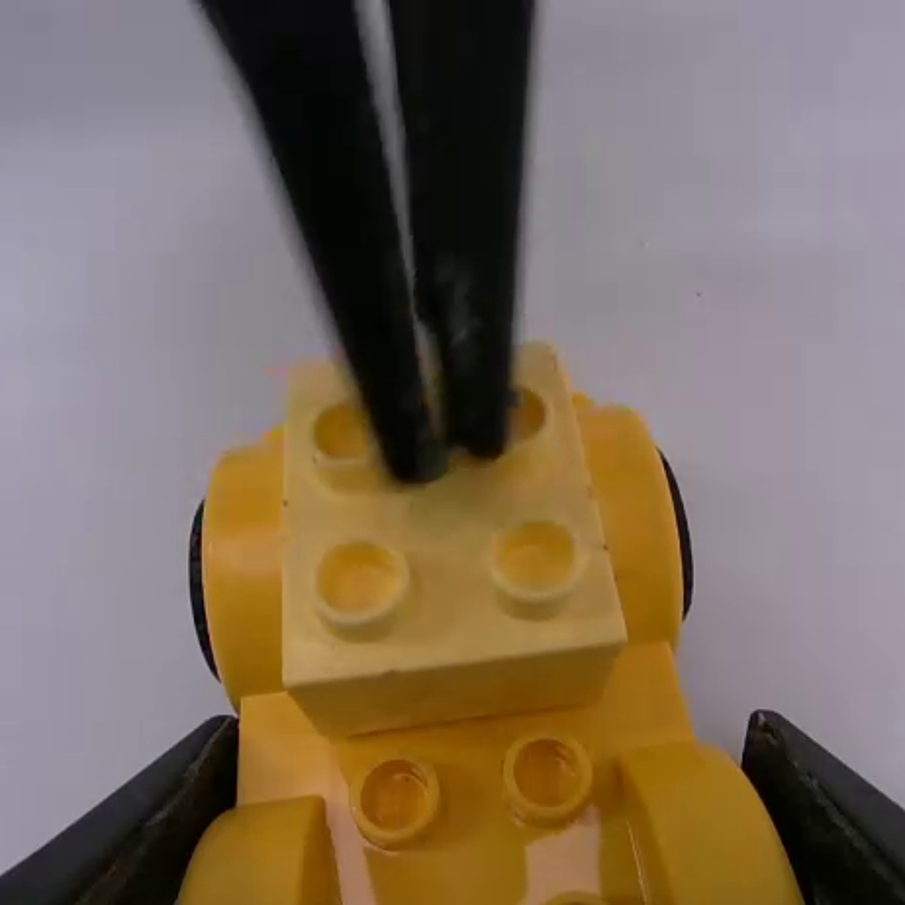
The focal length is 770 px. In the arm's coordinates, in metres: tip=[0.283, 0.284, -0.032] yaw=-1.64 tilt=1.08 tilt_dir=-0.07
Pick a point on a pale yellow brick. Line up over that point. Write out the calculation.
Pale yellow brick: at (447, 572)
Going straight down, the gripper lands at: (499, 760)
Gap right in the picture ≈ -0.005 m
Gap up in the picture ≈ 0.009 m
Picture right, in the arm's axes = (cos(yaw), sin(yaw)) = (cos(-1.64), sin(-1.64)) = (-0.069, -0.998)
Picture up, in the arm's axes = (-sin(yaw), cos(yaw)) = (0.998, -0.069)
Move = gap right · picture right + gap up · picture up = -0.005 · (-0.069, -0.998) + 0.009 · (0.998, -0.069) = (0.009, 0.004) m
Goal = tip + move = (0.283, 0.284) + (0.009, 0.004) = (0.292, 0.288) m
Distance to move = √(0.009² + 0.004²) = 0.010 m
Lined up to begin with (within 0.02 m)? 0.010 < 0.02, so yes
